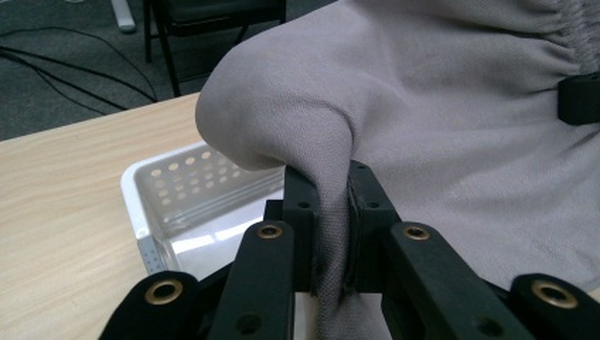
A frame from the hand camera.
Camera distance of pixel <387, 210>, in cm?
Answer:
Roughly 7.7 cm.
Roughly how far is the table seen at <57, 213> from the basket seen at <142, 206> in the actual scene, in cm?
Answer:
Roughly 13.6 cm.
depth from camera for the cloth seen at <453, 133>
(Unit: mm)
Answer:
Roughly 144 mm.
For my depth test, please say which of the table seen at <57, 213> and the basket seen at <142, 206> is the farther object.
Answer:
The table.
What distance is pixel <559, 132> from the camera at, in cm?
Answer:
Roughly 16.1 cm.
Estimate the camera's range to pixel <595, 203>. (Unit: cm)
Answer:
Roughly 15.6 cm.
